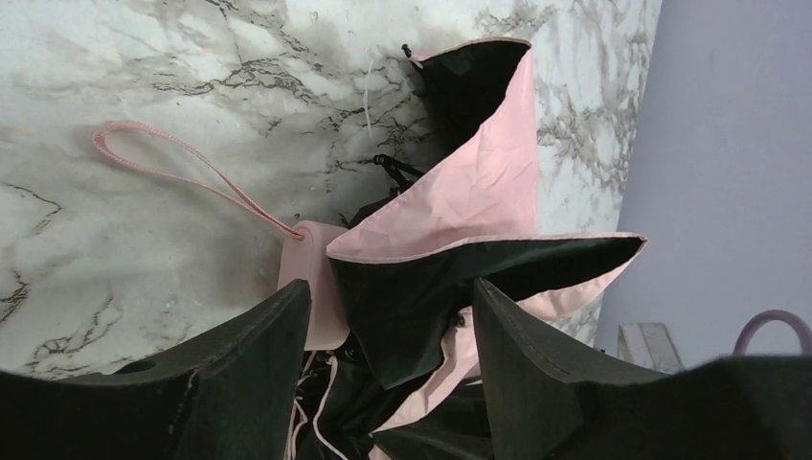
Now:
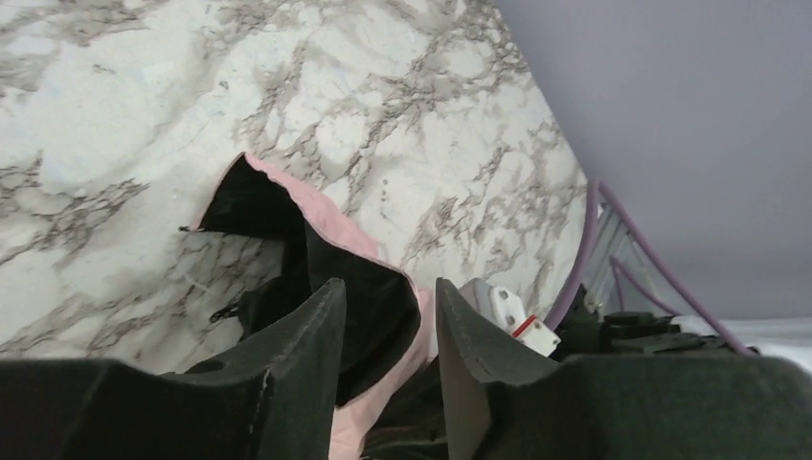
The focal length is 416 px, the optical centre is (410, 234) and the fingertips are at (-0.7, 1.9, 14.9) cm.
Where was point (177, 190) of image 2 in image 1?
[417, 10]
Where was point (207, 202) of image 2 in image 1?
[441, 47]
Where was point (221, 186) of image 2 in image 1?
[471, 47]
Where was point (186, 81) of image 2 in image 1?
out of view
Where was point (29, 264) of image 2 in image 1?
out of view
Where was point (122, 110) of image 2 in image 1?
out of view
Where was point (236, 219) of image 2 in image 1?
[445, 86]
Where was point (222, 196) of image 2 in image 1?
[465, 56]
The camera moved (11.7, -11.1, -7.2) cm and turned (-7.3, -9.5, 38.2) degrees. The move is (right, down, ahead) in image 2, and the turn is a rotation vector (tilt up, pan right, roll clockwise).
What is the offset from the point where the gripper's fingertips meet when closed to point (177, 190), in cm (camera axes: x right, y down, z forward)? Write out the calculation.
Same point in image 1: (417, 10)
Lens distortion: small
With the camera's turn undone = (417, 10) rotated by (7.3, 9.5, -38.2) degrees = (317, -31)
Shift in y = -31 - 190 = -221 px
Pixels from centre = -31 - 234 = -265 px
Depth = (focal length × move down - pixels from centre × move ahead) / shift = (416 × (-11.1) - (-265) × (-7.2)) / (-221) = (-4617.6 - 1908) / (-221) = -6525.6 / (-221) = 29.5 cm
Right of the camera = (x - centre x) × depth / focal length = (177 - 410) × 29.5 / 416 = -16.5 cm
Down from the camera = (y - centre y) × depth / focal length = (190 - 234) × 29.5 / 416 = -3.1 cm
Offset = (right, down, depth) - fingertips = (-16.5, -3.1, 29.5) - (-0.7, 1.9, 14.9) = (-15.8, -5.0, 14.6) cm
Between the fingers? no
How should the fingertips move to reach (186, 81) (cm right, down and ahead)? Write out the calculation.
Same point in image 1: out of view, so can't triangulate
Depth ≈ 31.3 cm
Right of the camera ≈ -17.0 cm
Down from the camera ≈ -11.6 cm
Offset = (right, down, depth) - fingertips = (-17.0, -11.6, 31.3) - (-0.7, 1.9, 14.9) = (-16.3, -13.5, 16.4) cm
Between the fingers? no
